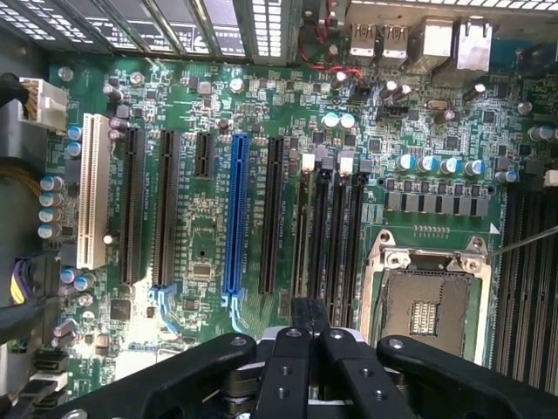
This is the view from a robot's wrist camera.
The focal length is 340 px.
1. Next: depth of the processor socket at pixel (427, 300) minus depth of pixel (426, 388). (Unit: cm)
10.9 centimeters
